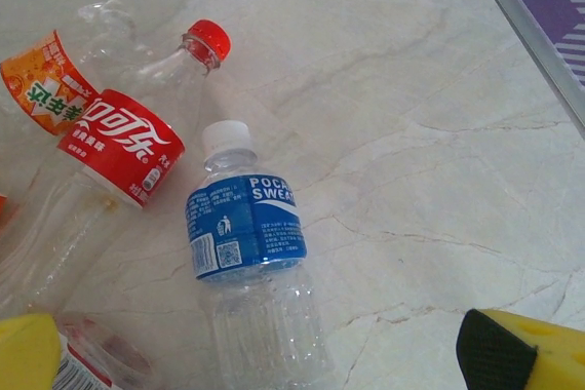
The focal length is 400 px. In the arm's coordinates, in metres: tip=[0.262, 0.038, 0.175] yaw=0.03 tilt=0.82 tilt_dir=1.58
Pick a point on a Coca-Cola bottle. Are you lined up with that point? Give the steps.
Coca-Cola bottle: at (134, 144)
Where the gripper would land if lowered straight down: (253, 334)
Offset right in the image ≈ -0.065 m
Offset up in the image ≈ 0.100 m
Image right, in the arm's axes = (cos(yaw), sin(yaw)) = (cos(0.03), sin(0.03)) = (1.000, 0.030)
Image up, in the arm's axes = (-sin(yaw), cos(yaw)) = (-0.030, 1.000)
Move = offset right × image right + offset up × image up = -0.065 × (1.000, 0.030) + 0.100 × (-0.030, 1.000) = (-0.068, 0.098) m
New position = tip + move = (0.262, 0.038) + (-0.068, 0.098) = (0.194, 0.136) m
Length of the move = √((-0.068)² + 0.098²) = 0.119 m
Lined up (within 0.02 m)? 0.119 ≥ 0.02, so no
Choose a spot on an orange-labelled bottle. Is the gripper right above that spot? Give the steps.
Orange-labelled bottle: at (42, 87)
Where the gripper would land if lowered straight down: (253, 334)
Offset right in the image ≈ -0.127 m
Offset up in the image ≈ 0.140 m
Image right, in the arm's axes = (cos(yaw), sin(yaw)) = (cos(0.03), sin(0.03)) = (1.000, 0.030)
Image up, in the arm's axes = (-sin(yaw), cos(yaw)) = (-0.030, 1.000)
Move = offset right × image right + offset up × image up = -0.127 × (1.000, 0.030) + 0.140 × (-0.030, 1.000) = (-0.131, 0.136) m
New position = tip + move = (0.262, 0.038) + (-0.131, 0.136) = (0.131, 0.174) m
Length of the move = √((-0.131)² + 0.136²) = 0.189 m
Lined up (within 0.02 m)? 0.189 ≥ 0.02, so no
